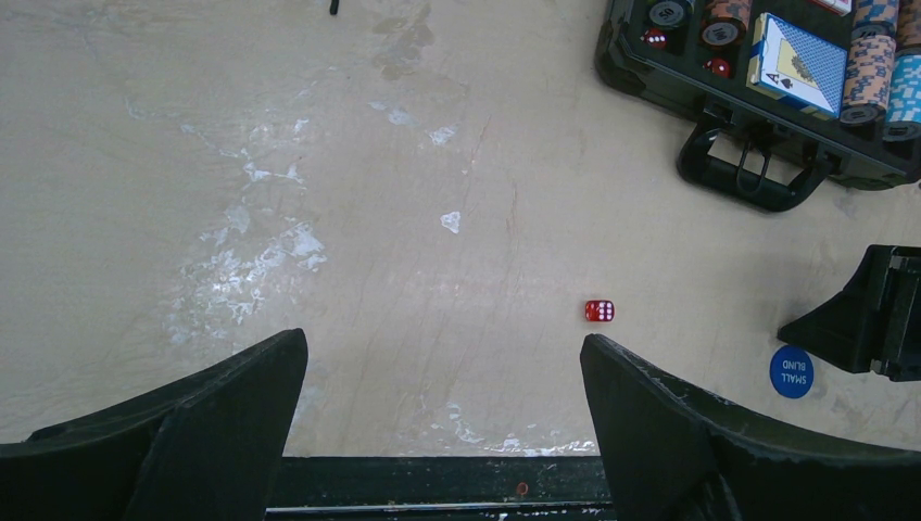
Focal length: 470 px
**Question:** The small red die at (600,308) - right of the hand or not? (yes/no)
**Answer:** yes

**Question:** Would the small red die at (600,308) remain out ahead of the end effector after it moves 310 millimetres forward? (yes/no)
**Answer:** no

